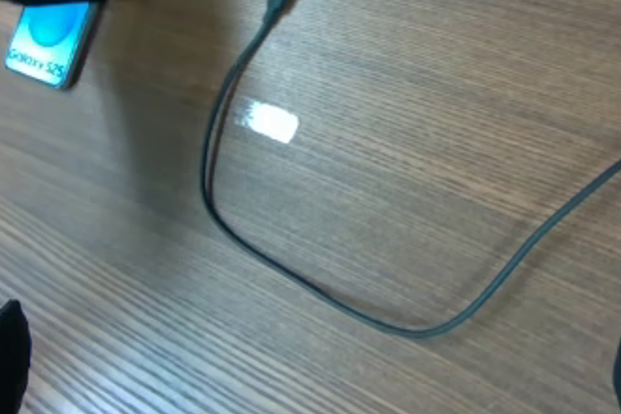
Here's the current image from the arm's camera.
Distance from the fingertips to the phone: seventeen inches.
